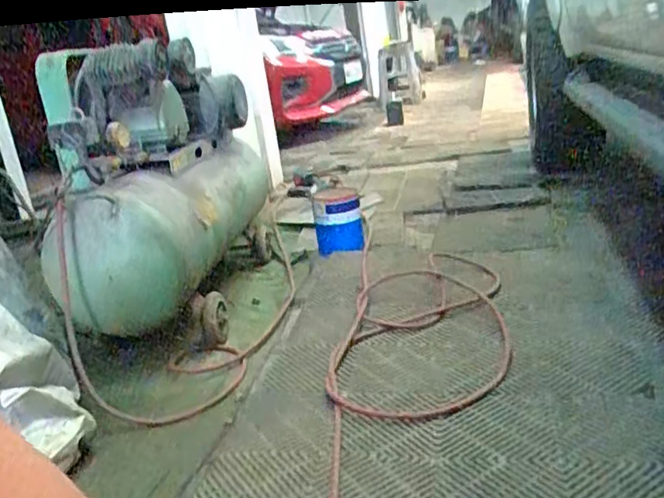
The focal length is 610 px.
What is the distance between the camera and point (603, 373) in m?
1.247

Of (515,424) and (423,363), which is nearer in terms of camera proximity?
(515,424)

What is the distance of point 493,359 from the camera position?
1354 mm

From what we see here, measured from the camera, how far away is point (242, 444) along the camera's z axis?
1204mm

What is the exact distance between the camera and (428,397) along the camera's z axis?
1.287 metres

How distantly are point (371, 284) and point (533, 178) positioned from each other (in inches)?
54.48

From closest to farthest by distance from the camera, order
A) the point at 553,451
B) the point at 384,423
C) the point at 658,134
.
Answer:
the point at 553,451
the point at 384,423
the point at 658,134

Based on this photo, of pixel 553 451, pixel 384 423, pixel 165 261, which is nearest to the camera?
pixel 553 451

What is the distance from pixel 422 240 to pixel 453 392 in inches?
48.67

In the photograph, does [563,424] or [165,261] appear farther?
[165,261]

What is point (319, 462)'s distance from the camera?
42.90 inches

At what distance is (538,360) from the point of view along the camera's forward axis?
1.363 meters

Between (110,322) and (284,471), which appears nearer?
(284,471)

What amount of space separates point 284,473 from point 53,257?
74.1 centimetres

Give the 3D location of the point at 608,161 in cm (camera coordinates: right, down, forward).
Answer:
(89.5, -28.4, 198.9)

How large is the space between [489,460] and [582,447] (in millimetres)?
162

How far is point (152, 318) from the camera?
149.3 centimetres

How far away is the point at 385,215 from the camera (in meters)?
2.530

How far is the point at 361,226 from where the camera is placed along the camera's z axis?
2.270m

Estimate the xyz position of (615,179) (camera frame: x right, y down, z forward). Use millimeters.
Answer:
(892, -218, 1933)

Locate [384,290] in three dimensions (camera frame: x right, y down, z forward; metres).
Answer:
(0.145, 0.115, 1.701)

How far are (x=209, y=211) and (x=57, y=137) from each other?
17.49 inches

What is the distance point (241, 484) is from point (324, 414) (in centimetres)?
22.5
